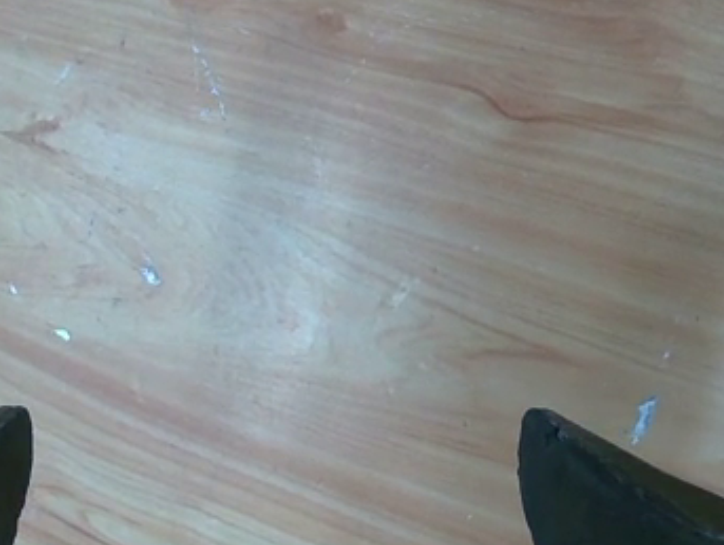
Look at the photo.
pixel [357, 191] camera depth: 24.9cm
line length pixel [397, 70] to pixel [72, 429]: 16.8cm
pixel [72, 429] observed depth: 28.6cm
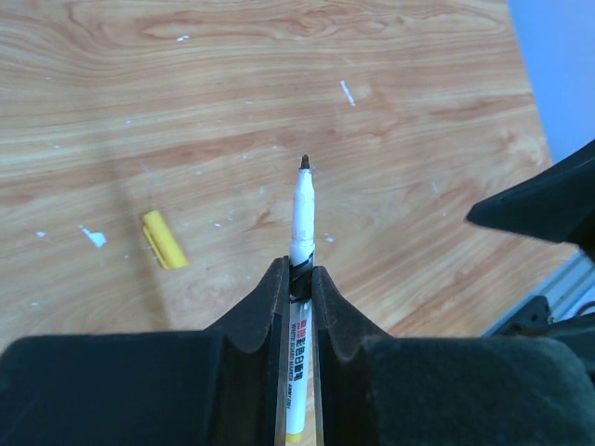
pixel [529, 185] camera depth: 20.1cm
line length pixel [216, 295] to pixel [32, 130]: 15.3cm
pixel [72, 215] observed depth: 21.9cm
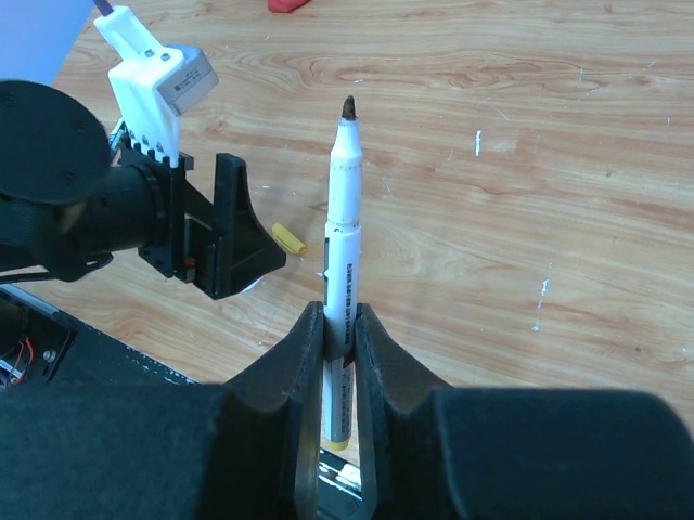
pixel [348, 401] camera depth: 14.2cm
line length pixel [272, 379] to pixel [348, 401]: 6.6cm
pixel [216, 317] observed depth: 42.4cm
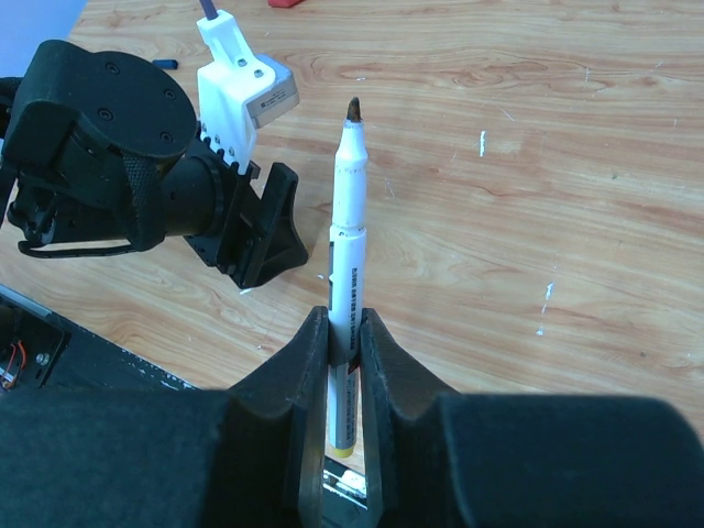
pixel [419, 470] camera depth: 4.8cm
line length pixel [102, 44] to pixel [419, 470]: 81.5cm
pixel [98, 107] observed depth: 18.3cm
